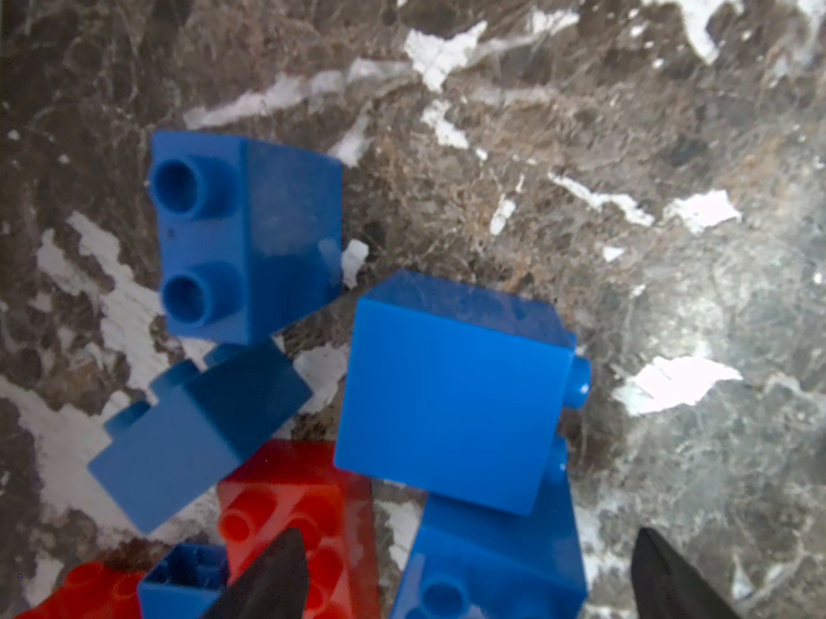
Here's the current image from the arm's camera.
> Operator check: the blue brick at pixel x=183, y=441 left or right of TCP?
The blue brick at pixel x=183, y=441? left.
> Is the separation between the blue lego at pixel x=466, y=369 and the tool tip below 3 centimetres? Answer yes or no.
No.
